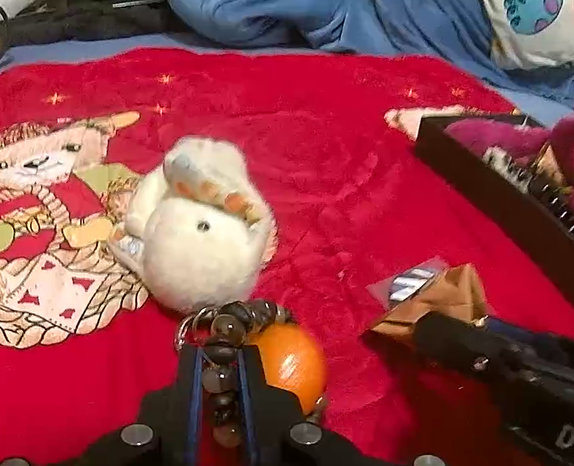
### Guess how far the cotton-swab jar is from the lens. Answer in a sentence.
I'd need a view that shows the cotton-swab jar, and this one doesn't.

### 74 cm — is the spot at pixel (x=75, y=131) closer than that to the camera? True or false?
True

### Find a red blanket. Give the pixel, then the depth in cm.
(x=314, y=142), 36.5 cm

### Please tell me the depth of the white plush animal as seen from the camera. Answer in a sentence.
The white plush animal is at a depth of 17.1 cm.

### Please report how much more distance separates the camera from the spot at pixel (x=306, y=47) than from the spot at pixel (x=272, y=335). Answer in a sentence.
The camera's distance to the spot at pixel (x=306, y=47) is greater than its distance to the spot at pixel (x=272, y=335) by 58.4 cm.

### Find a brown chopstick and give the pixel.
There isn't a brown chopstick in this view.

